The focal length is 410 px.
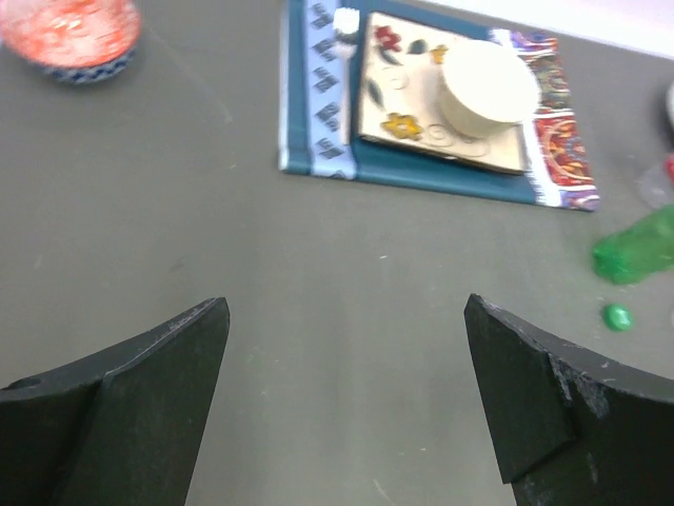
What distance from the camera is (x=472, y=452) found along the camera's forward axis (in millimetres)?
374

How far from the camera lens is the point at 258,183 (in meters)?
0.426

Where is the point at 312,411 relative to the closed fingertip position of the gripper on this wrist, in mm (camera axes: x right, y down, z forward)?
(-27, 118, 207)

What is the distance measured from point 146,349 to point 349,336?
301 mm

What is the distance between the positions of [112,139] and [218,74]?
140mm

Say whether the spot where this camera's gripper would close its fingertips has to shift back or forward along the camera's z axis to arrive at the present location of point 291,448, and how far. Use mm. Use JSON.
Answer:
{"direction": "forward", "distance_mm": 192}

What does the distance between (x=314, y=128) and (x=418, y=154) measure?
0.406 ft

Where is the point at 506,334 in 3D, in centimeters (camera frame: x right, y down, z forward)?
(4.4, 2.2, 11.1)

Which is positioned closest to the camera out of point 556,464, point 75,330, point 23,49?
point 556,464

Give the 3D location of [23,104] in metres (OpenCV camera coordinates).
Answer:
(-0.313, -0.146, 0.399)

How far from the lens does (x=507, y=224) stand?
0.481 metres

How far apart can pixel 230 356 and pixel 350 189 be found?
0.698ft

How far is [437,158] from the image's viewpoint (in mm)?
481

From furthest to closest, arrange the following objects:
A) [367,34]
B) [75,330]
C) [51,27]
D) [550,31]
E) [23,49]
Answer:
[550,31], [367,34], [51,27], [23,49], [75,330]

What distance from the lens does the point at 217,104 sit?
1.478 ft

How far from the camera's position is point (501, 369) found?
11.4cm

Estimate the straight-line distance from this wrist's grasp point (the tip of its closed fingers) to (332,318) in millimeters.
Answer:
246

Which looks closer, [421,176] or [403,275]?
[403,275]

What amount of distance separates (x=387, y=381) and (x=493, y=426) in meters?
0.269

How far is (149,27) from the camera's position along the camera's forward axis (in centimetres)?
46.9

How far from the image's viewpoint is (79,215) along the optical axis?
0.373 metres

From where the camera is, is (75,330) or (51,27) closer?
(75,330)

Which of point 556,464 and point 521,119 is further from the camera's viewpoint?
point 521,119

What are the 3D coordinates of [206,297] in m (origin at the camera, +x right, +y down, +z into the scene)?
(-0.123, 0.040, 0.372)

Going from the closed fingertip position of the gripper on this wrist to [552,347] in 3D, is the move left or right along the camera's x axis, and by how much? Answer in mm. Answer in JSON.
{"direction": "right", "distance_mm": 48}

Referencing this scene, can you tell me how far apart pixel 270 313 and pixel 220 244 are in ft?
0.271

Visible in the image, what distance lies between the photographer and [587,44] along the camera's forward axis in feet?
2.150
